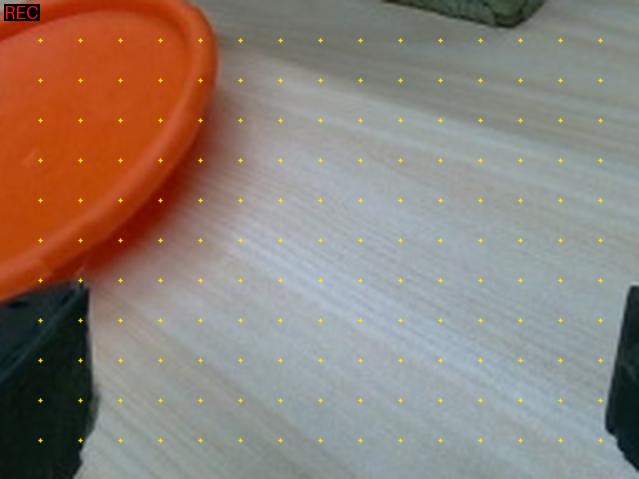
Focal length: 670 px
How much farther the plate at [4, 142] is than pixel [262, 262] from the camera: 6 centimeters.
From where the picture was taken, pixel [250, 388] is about 16 centimeters away.
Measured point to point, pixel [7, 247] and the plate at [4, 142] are 5 centimeters apart.
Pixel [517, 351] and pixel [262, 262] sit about 7 centimeters from each other.
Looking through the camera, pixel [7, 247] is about 20 centimeters away.
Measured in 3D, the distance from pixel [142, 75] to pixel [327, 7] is 7 centimeters.
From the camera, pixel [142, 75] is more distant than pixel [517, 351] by 8 centimeters.
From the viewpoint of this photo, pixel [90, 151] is 22 centimeters away.
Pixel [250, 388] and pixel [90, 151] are 11 centimeters apart.
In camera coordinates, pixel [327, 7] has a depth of 25 centimeters.
